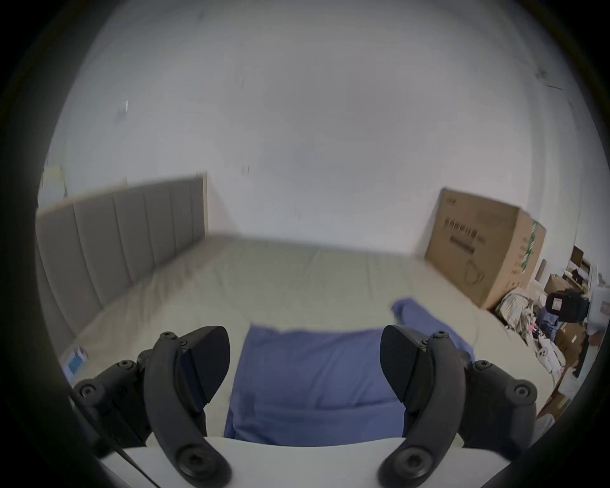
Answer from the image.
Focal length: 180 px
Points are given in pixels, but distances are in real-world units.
The vector from the spot at pixel [207, 200] to the spot at pixel [260, 240] has a length of 44.9 cm.
Seen from the camera, the spot at pixel [281, 180] lies at a depth of 97.9 cm.
Looking at the spot at pixel [325, 394] and the spot at pixel [207, 200], the camera sits closer to the spot at pixel [325, 394].
